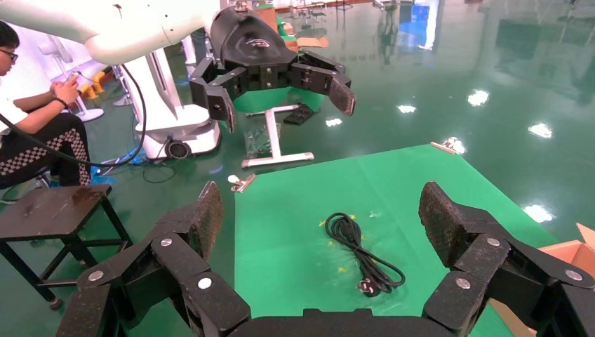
Which one is more distant from the lens: the spot at (128, 229) or the spot at (275, 109)?
1. the spot at (275, 109)
2. the spot at (128, 229)
1. the spot at (275, 109)
Determine whether the spot at (381, 143) is positioned at a distance of less than 5 m from the camera.
1. Yes
2. No
1. Yes
The spot at (308, 178) to the spot at (381, 143), how far?
1. 0.2 m
2. 0.8 m
3. 0.4 m
4. 1.5 m
4. 1.5 m
How far does the camera sit from the spot at (524, 128)?
1. 1.0 m
2. 2.1 m
2. 2.1 m
Does the spot at (308, 178) fall at a range of less than 0.48 m from the camera?
1. No
2. Yes
1. No
What is the depth value of the spot at (227, 192)?
1. 0.9 m
2. 2.0 m
2. 2.0 m
